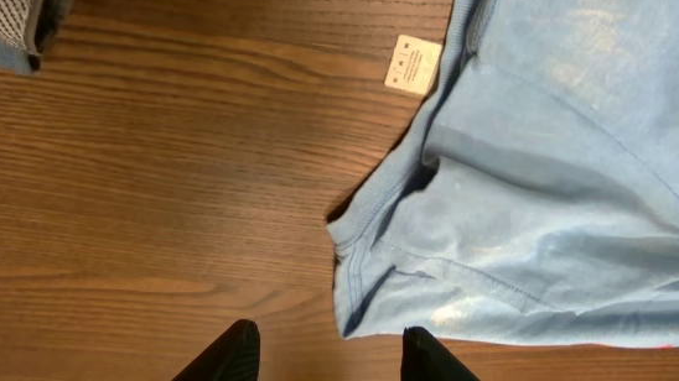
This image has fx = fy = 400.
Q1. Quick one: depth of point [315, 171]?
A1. Looks like 234 millimetres.

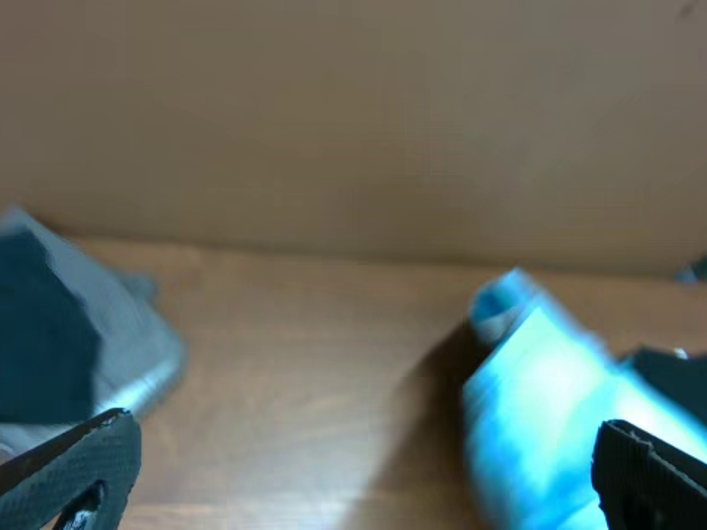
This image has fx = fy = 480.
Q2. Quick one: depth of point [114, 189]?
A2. Looks like 649 millimetres.

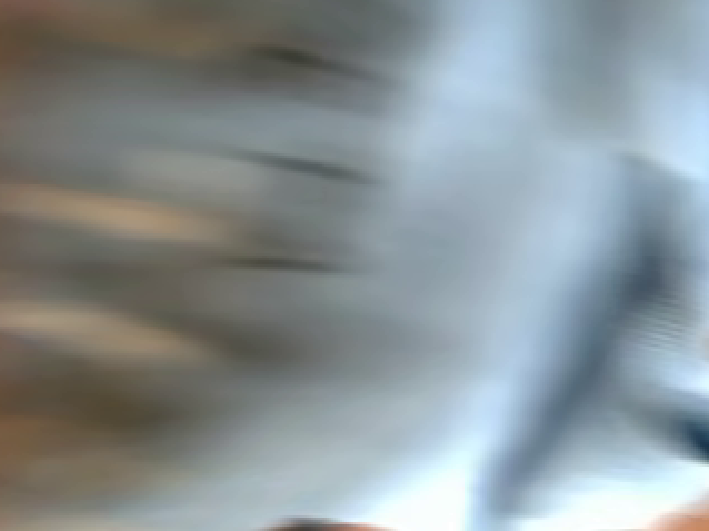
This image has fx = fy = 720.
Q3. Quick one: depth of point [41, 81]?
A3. Looks like 157 millimetres.

